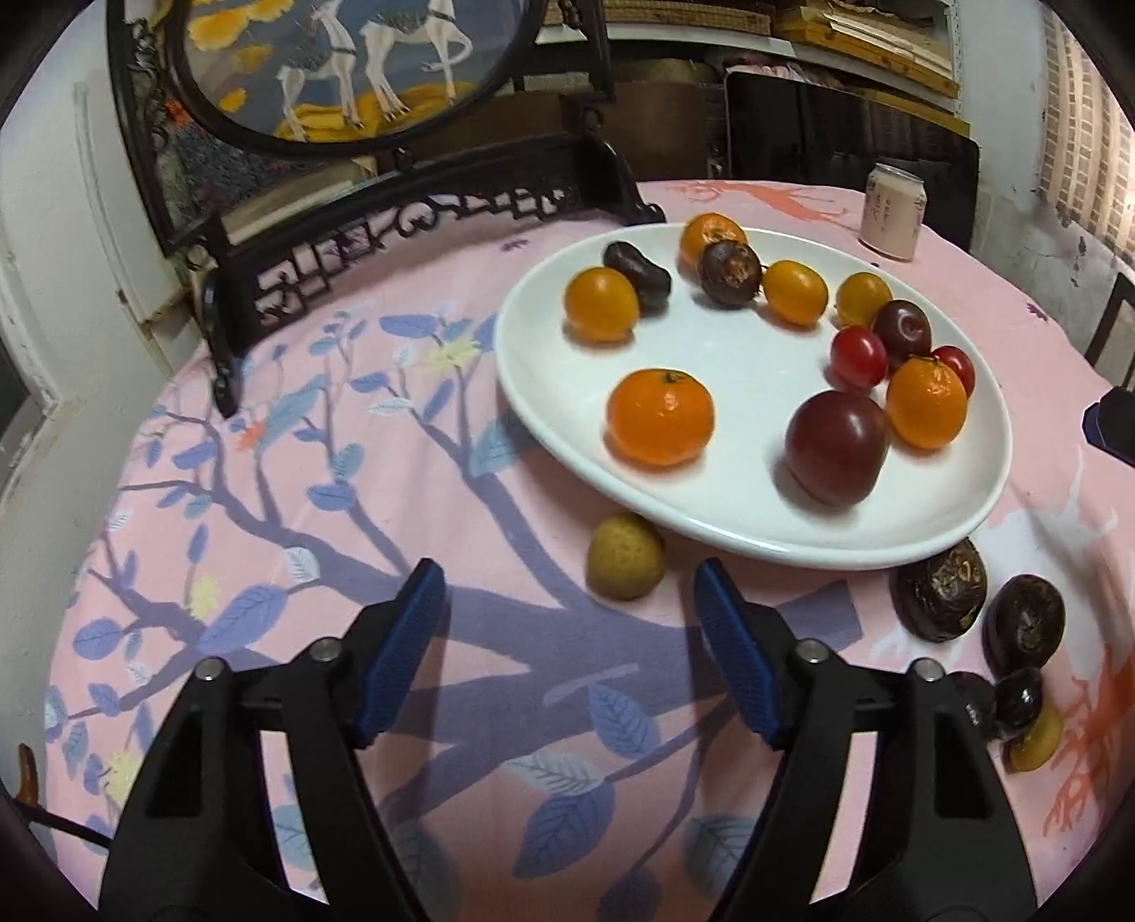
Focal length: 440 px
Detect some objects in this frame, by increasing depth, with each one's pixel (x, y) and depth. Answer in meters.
olive green round fruit: [626, 559], 0.120 m
orange tangerine: [927, 401], 0.132 m
orange tangerine: [656, 417], 0.141 m
white oval plate: [740, 497], 0.146 m
red cherry tomato: [859, 357], 0.164 m
dark brown dried fruit: [652, 284], 0.216 m
dark brown dried fruit: [731, 273], 0.219 m
black carved wooden frame: [256, 286], 0.264 m
beverage can: [896, 198], 0.267 m

